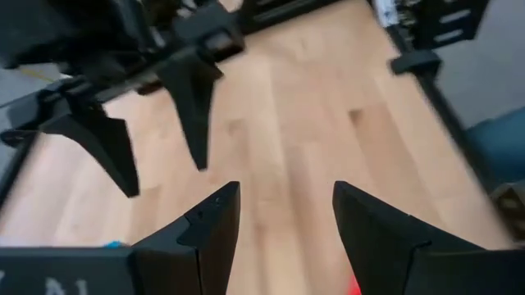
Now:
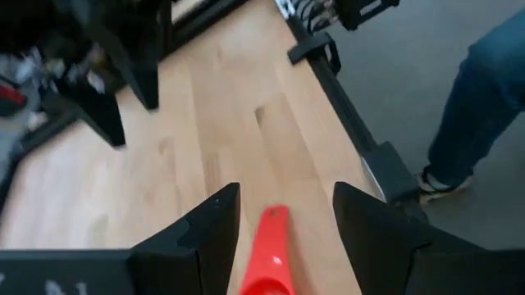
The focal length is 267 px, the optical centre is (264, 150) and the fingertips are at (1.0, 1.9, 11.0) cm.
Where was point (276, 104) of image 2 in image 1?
[374, 110]
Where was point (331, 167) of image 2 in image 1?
[444, 185]
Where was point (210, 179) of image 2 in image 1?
[292, 170]
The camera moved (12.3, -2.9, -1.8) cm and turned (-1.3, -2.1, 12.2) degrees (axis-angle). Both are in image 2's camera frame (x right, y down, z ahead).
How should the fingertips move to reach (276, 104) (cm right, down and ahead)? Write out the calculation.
In image 1: (374, 110)
Lens distortion: small
Without the rotation = (374, 110) rotated by (1.3, 2.1, -12.2) degrees = (374, 79)
Disparity in x = 374 - 276 = 98 px
Pixels from centre = 374 - 264 = 110 px
Depth = (focal length * move right - pixels from centre * move ahead) / disparity = (267 * 12.3 - 110 * (-1.8)) / 98 = (3284.1 - (-198)) / 98 = 3482.1 / 98 = 35.5 cm
Right of the camera = (x - centre x) * depth / focal length = (276 - 264) * 35.5 / 267 = 1.6 cm
Down from the camera = (y - centre y) * depth / focal length = (104 - 150) * 35.5 / 267 = -6.1 cm
From the fingertips = (right, down, depth) - fingertips = (1.6, -6.1, 35.5) - (1.0, 1.9, 11.0) = (0.6, -8.0, 24.5) cm
If I closed now, would that point be between the fingertips? no
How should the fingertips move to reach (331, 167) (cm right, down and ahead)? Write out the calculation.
In image 1: (444, 185)
Lens distortion: small
Without the rotation = (444, 185) rotated by (1.3, 2.1, -12.2) degrees = (461, 139)
Disparity in x = 461 - 331 = 130 px
Pixels from centre = 461 - 264 = 197 px
Depth = (focal length * move right - pixels from centre * move ahead) / disparity = (267 * 12.3 - 197 * (-1.8)) / 130 = (3284.1 - (-354.6)) / 130 = 3638.7 / 130 = 28.0 cm
Right of the camera = (x - centre x) * depth / focal length = (331 - 264) * 28.0 / 267 = 7.0 cm
Down from the camera = (y - centre y) * depth / focal length = (167 - 150) * 28.0 / 267 = 1.8 cm
From the fingertips = (right, down, depth) - fingertips = (7.0, 1.8, 28.0) - (1.0, 1.9, 11.0) = (6.0, -0.1, 17.0) cm
If I closed now, would that point be between the fingertips? no
